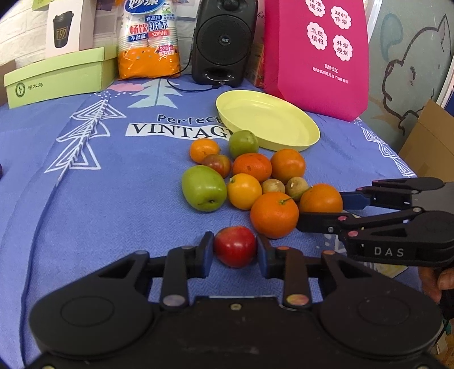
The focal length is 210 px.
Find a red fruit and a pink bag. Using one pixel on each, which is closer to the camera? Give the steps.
Red fruit: at (235, 246), depth ≈ 13.9 cm
Pink bag: at (315, 54), depth ≈ 38.2 cm
Depths: 13.9 < 38.2
Answer: red fruit
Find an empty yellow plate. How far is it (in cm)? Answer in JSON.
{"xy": [283, 119], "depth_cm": 38.6}
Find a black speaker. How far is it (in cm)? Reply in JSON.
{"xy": [223, 42], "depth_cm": 37.3}
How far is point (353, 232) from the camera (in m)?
0.127
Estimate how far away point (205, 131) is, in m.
0.298
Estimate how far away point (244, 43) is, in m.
0.382
